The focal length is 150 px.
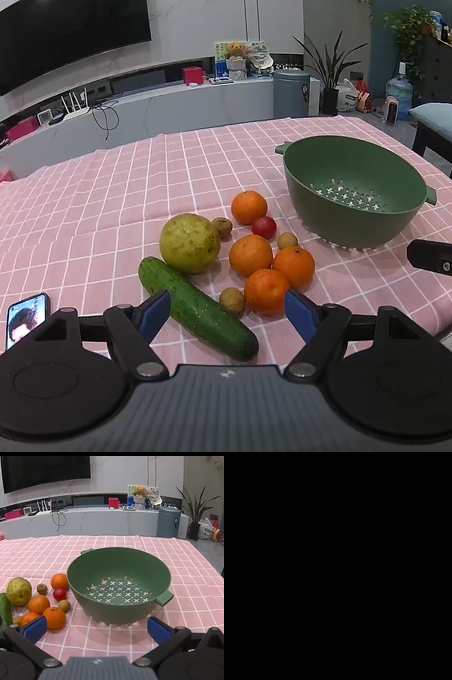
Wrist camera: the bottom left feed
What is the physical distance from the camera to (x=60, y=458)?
1.462m

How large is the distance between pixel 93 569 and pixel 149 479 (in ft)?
6.058

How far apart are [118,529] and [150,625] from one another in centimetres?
175.0

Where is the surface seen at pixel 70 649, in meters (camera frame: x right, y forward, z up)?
(-0.067, 0.226, -0.134)

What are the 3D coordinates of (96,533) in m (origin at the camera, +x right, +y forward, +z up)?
(-0.178, 1.818, 0.410)

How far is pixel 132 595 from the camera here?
0.341m

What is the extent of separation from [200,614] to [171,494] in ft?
6.419

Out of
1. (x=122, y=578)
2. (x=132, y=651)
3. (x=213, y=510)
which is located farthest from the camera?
(x=213, y=510)

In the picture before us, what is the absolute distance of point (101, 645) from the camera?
236 millimetres

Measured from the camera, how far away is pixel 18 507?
185.1 centimetres

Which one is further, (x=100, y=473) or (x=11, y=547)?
(x=100, y=473)

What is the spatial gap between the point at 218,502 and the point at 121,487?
147.2cm

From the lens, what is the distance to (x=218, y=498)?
1.750 m

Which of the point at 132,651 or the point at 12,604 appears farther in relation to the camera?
the point at 12,604

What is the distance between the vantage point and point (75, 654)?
0.715 feet

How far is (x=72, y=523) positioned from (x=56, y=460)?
0.870 m

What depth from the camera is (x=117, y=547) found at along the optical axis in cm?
36.7

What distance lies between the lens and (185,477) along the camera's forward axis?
65.07 inches

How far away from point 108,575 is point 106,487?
1.746 metres

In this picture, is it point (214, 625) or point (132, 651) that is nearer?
point (132, 651)

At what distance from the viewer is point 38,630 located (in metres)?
0.104

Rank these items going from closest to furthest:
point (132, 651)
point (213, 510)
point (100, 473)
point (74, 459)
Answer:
point (132, 651), point (74, 459), point (100, 473), point (213, 510)

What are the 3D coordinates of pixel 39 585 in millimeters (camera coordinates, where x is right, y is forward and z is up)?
(-168, 334, -39)
